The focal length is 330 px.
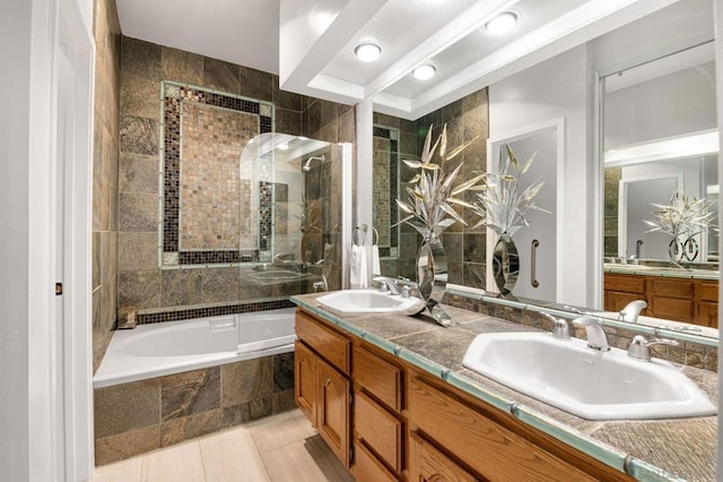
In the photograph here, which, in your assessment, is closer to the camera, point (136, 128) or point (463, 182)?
point (463, 182)

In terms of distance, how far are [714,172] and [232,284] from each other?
3046 mm

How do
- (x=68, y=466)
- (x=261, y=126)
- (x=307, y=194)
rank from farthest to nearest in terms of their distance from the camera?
(x=261, y=126)
(x=307, y=194)
(x=68, y=466)

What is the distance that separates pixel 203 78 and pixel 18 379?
107 inches

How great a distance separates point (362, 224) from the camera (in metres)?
2.33

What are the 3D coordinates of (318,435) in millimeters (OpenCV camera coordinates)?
(-269, 1199, 2023)

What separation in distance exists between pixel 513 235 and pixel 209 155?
8.51ft

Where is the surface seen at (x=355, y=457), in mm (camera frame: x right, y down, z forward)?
(-26, 917, 1386)

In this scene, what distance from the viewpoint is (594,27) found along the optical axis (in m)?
1.16

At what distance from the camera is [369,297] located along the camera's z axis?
6.63 ft

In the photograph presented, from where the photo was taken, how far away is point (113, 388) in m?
1.77

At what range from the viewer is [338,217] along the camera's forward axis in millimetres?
2479

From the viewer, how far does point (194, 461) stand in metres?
1.79

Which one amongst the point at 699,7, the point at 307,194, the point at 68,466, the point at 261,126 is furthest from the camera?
the point at 261,126

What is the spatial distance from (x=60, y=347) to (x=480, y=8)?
246 cm

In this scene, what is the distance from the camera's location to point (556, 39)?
4.20 feet

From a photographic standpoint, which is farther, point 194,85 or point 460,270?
point 194,85

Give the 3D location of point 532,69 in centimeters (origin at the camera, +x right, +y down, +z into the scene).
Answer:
(71, -71, 135)

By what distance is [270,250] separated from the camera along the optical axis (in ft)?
8.02

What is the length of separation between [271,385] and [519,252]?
180 cm

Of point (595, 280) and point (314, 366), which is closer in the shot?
point (595, 280)

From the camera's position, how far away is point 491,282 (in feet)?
4.88

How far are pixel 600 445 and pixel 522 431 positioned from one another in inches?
7.1
